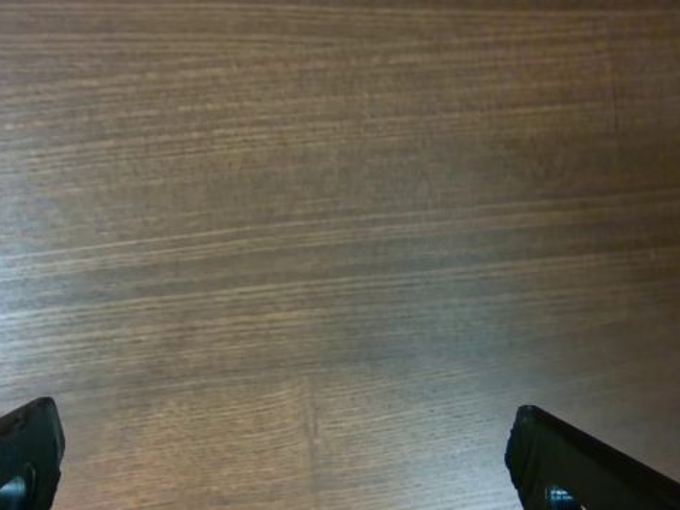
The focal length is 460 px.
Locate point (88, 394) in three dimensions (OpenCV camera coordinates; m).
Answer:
(-0.110, 0.061, 0.190)

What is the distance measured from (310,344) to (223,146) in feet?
0.32

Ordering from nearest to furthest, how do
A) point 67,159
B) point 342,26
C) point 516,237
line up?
point 67,159, point 342,26, point 516,237

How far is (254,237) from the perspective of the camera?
0.20 metres

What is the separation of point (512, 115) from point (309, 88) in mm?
99

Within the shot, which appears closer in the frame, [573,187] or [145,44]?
[145,44]

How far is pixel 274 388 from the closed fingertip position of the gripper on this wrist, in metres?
0.12

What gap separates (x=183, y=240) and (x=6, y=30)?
0.12m

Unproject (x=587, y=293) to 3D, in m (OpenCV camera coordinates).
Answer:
(0.122, 0.019, 0.242)

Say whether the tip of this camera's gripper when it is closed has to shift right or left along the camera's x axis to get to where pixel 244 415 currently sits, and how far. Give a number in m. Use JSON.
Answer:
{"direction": "left", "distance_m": 0.034}

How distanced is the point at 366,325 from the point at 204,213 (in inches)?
3.54

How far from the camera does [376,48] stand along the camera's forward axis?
213mm

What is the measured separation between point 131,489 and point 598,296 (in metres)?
0.24

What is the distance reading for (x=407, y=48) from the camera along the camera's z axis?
0.710ft

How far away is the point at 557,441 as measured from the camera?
0.270ft

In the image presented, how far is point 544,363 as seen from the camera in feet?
0.78

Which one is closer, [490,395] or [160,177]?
[160,177]

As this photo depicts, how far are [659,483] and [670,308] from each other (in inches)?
8.79

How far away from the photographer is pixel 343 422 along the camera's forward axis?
216mm

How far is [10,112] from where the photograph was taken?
0.18 metres

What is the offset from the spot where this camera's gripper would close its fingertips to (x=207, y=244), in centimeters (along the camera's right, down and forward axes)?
(-4.9, -3.9, 10.5)

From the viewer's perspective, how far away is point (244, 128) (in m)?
0.20

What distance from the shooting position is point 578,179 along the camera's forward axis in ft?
0.78

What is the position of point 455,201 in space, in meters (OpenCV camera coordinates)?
(0.054, -0.025, 0.224)

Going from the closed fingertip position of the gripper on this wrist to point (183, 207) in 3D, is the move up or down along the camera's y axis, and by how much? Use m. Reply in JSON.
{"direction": "up", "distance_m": 0.055}

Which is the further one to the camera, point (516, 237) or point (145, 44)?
point (516, 237)

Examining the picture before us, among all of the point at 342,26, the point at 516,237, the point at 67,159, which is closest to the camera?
the point at 67,159
